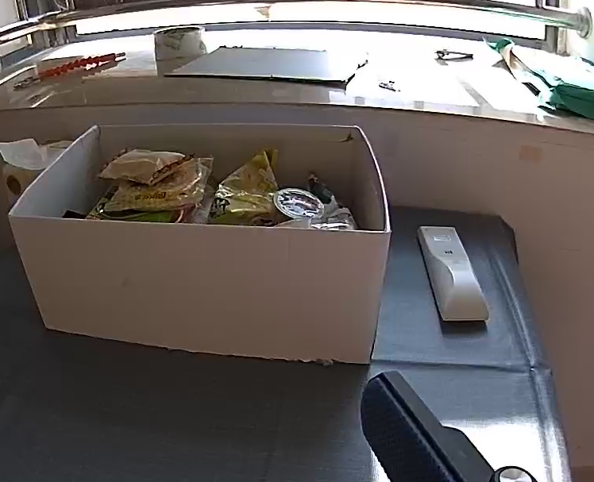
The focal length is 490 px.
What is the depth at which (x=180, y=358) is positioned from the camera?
0.37 meters

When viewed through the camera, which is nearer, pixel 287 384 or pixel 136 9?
pixel 287 384

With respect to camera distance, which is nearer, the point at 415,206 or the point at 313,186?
the point at 313,186

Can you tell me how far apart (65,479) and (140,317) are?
14.1 cm

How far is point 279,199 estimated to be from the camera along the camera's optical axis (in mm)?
436

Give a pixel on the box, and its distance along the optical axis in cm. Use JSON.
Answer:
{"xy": [203, 285], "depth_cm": 34.2}

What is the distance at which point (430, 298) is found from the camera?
0.45 m

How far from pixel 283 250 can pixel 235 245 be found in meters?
0.03

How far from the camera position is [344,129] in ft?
1.58

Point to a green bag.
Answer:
(592, 94)

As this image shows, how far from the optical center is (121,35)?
104.5 cm

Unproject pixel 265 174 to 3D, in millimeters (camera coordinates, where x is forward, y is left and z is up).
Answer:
(450, 28, 61)

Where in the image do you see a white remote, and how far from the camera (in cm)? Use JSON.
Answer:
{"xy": [453, 273], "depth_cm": 43.3}

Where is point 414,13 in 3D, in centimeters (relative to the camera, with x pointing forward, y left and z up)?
(95.0, -27.8, 47.1)

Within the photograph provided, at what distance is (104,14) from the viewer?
93.0cm

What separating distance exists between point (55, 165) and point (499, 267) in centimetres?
45.8

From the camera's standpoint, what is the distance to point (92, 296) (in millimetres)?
358

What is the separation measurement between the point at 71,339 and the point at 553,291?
2.005 ft

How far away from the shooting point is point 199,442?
1.007 ft
